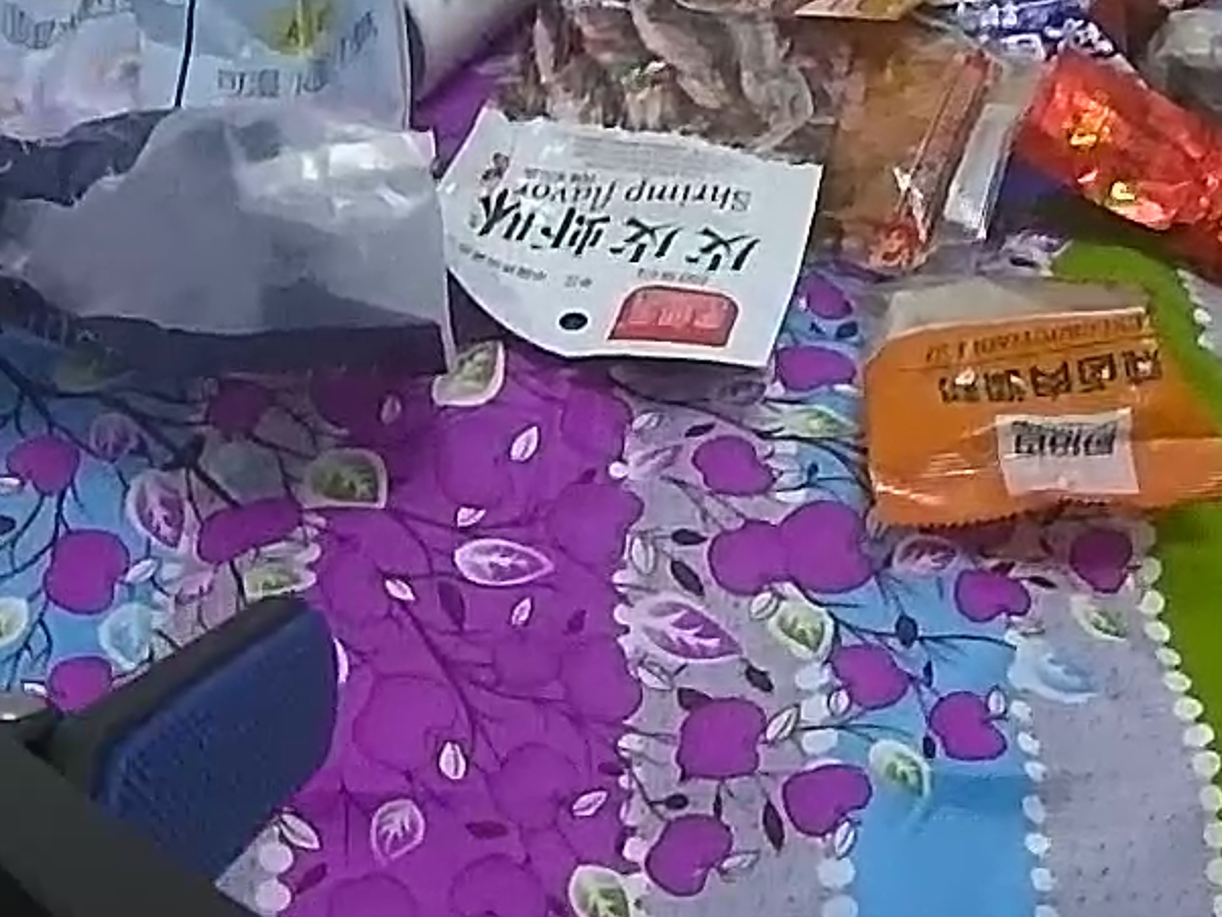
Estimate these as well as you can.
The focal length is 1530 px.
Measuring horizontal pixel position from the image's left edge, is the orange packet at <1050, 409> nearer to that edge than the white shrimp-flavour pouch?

No.

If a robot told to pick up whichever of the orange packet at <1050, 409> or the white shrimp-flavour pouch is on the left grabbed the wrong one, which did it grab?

The orange packet.

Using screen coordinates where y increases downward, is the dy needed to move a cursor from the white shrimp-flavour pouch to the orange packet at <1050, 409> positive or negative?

Positive.

